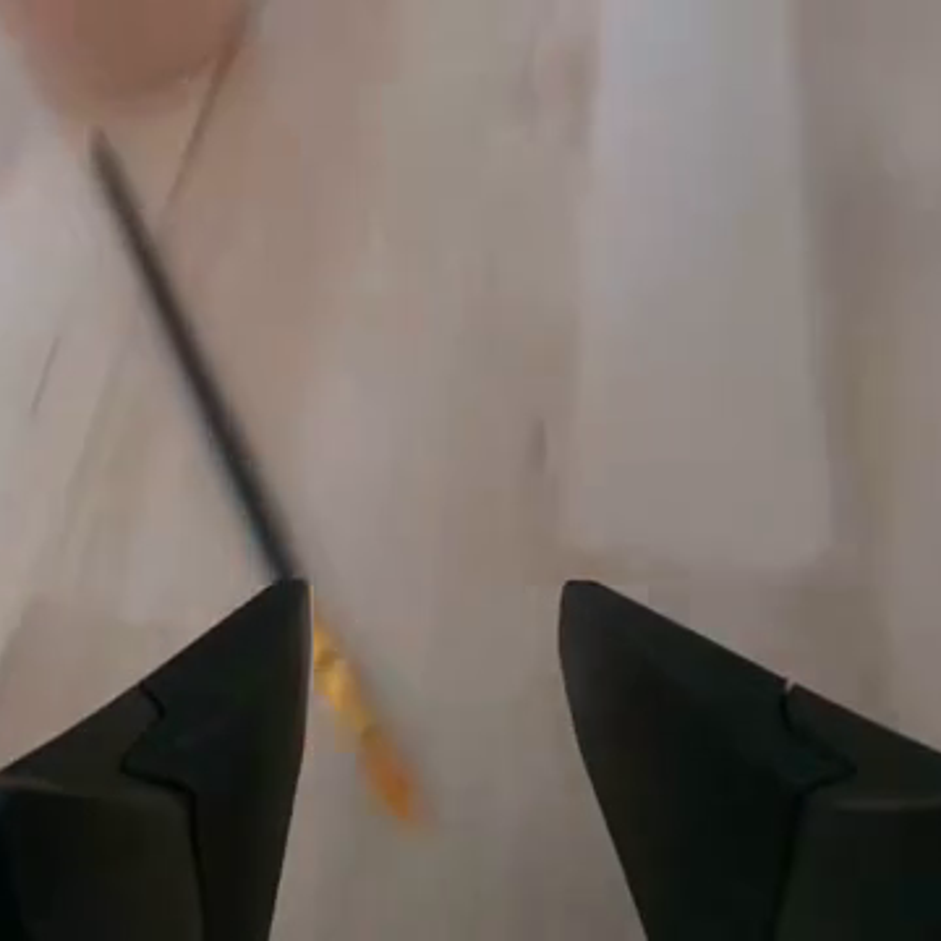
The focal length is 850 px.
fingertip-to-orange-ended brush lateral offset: Left by 0.014 meters
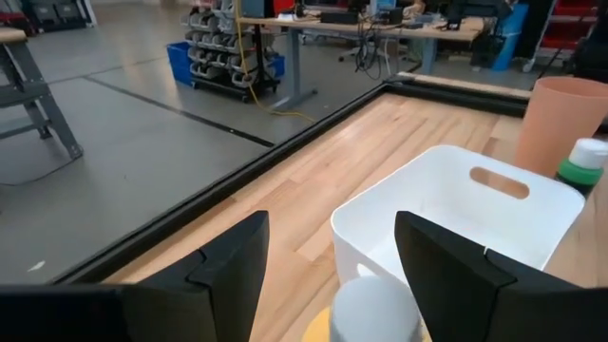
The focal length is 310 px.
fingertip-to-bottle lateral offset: Right by 0.262 meters
